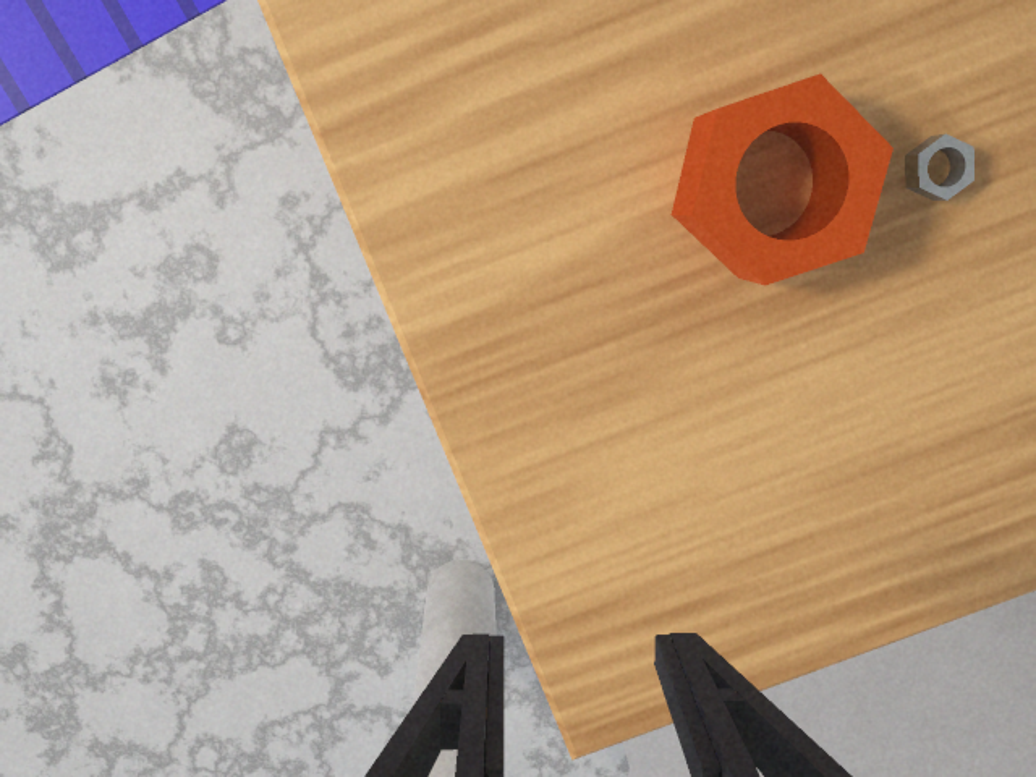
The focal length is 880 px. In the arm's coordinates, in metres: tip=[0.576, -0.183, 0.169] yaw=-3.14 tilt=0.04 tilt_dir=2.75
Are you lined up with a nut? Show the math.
Nut: at (834, 169)
Going straight down, the gripper lands at: (534, 458)
Offset right in the picture ≈ 0.064 m
Offset up in the picture ≈ 0.069 m
Picture right, in the arm's axes = (cos(yaw), sin(yaw)) = (cos(-3.14), sin(-3.14)) = (-1.000, -0.002)
Picture up, in the arm's axes = (-sin(yaw), cos(yaw)) = (0.002, -1.000)
Move = offset right * picture right + offset up * picture up = 0.064 * (-1.000, -0.002) + 0.069 * (0.002, -1.000) = (-0.064, -0.069) m
Goal = tip + move = (0.576, -0.183) + (-0.064, -0.069) = (0.512, -0.252) m
Length of the move = sqrt((-0.064)^2 + (-0.069)^2) = 0.094 m
Lined up (within 0.02 m)? 0.094 >= 0.02, so no
